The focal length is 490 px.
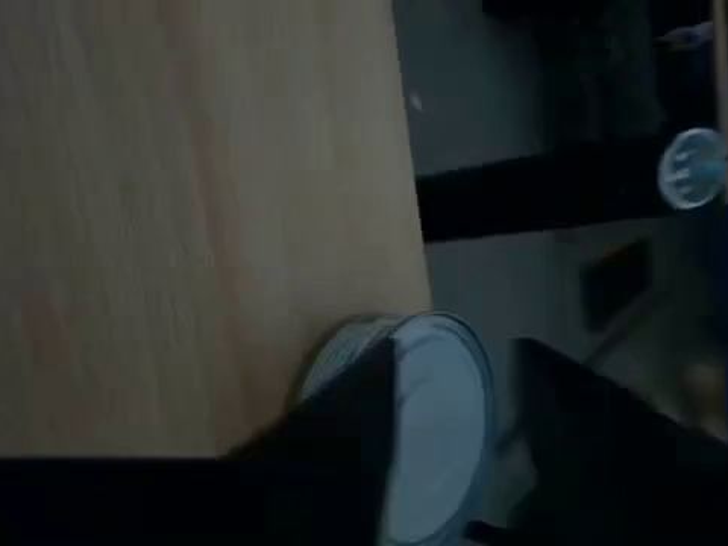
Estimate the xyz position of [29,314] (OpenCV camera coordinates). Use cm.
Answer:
(-7.6, 1.0, 11.9)

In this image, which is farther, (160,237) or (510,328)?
(510,328)

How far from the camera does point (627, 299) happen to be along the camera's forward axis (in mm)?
3059

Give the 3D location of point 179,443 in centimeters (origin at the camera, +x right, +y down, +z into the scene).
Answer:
(-5.1, 4.7, 14.1)

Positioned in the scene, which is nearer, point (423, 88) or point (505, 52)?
point (423, 88)

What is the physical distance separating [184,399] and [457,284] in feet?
5.627

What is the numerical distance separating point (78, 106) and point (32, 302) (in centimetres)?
4.9

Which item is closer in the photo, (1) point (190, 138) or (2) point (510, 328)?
(1) point (190, 138)

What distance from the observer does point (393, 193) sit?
8.09 inches

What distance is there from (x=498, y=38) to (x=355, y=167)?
224.6 cm

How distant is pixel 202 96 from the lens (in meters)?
0.149

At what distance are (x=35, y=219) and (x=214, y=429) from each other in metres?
0.072

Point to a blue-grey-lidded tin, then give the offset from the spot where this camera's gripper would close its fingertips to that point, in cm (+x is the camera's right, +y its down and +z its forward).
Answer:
(433, 402), offset (0.3, 2.6, 6.0)

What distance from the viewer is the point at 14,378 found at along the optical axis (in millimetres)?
116

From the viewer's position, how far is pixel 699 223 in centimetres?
306.7

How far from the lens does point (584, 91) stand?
2549 millimetres

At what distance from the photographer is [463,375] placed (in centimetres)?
17.3

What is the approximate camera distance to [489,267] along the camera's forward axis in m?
1.968
